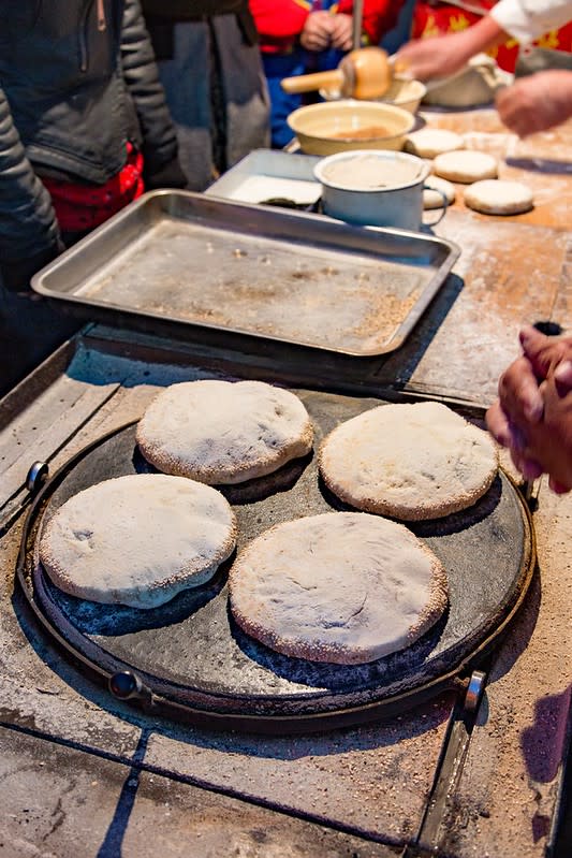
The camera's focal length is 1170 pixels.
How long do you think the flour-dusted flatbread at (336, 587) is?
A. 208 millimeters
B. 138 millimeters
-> A
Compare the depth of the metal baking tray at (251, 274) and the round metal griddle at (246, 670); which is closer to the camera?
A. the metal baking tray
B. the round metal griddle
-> B
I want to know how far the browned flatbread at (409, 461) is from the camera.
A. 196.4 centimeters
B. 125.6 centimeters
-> B
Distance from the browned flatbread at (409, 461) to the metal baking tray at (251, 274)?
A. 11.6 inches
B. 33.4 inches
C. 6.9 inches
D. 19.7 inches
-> D
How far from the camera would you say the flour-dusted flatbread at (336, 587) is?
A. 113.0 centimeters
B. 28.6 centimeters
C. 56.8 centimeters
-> A
